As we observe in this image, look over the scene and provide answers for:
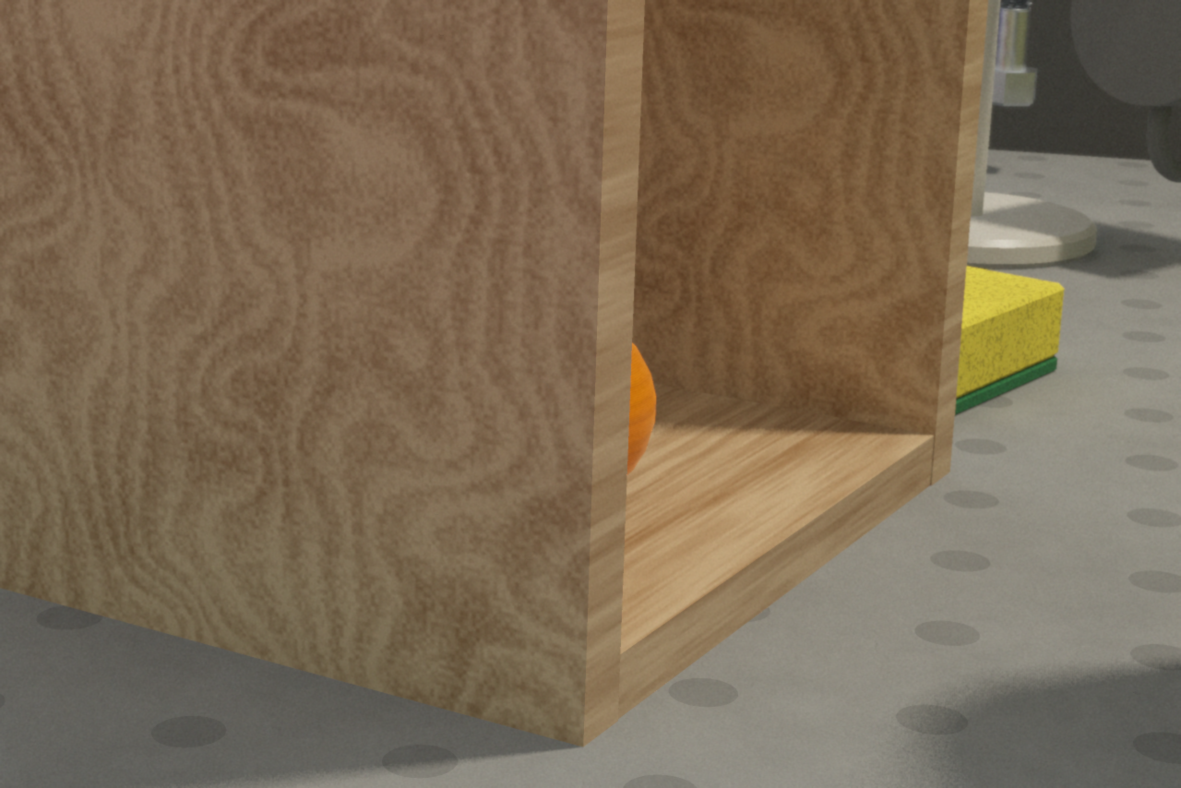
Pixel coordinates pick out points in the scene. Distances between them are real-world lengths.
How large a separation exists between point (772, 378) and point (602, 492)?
0.244m

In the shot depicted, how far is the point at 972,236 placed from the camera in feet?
3.495

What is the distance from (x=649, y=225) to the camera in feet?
2.560

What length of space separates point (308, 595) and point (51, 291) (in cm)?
10.9

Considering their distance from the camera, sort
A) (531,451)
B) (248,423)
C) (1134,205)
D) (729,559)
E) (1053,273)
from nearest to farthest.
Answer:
(531,451) → (248,423) → (729,559) → (1053,273) → (1134,205)

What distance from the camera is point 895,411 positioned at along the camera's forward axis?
0.751 m

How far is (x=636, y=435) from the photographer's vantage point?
0.652 meters

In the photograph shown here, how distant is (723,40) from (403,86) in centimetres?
24.1

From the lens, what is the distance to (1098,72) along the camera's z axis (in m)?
1.043

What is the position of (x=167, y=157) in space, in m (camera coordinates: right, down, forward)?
(-0.108, -0.060, 0.570)

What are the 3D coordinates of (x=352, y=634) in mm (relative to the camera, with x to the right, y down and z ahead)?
(-61, 62, 578)

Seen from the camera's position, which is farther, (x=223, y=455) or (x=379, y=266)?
(x=223, y=455)

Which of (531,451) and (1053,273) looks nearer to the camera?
(531,451)

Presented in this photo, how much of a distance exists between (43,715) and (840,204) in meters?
0.321

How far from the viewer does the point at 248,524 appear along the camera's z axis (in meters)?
0.586

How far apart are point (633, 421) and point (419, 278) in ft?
0.415

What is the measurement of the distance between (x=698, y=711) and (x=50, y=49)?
240 mm

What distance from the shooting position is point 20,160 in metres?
0.595

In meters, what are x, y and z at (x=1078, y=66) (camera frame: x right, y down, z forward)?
(0.295, -0.198, 1.349)

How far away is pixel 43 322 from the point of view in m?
0.605

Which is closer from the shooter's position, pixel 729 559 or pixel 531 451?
pixel 531 451

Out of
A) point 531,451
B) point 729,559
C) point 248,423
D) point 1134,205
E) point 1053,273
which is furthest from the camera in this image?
point 1134,205

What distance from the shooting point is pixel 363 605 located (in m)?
0.574
